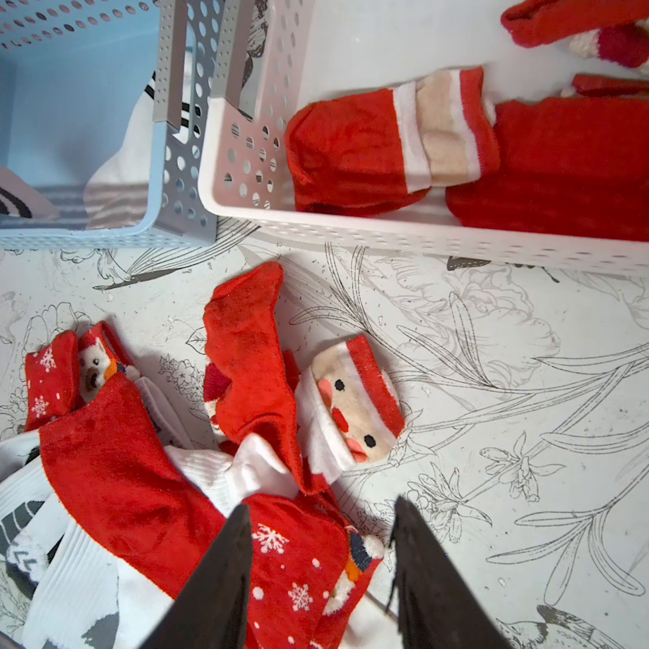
How far apart sideways are the gripper tips and the white basket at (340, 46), and in what direction? Use mm. Use signs: + is right.
Answer: +11
How far ahead of the fingertips is the white basket, measured along the gripper's pointing direction? Use mm.
Answer: 273
What is the up/down distance the TCP must travel in the tool frame to align with the white basket? Use mm. Count down as positive.
Answer: -136
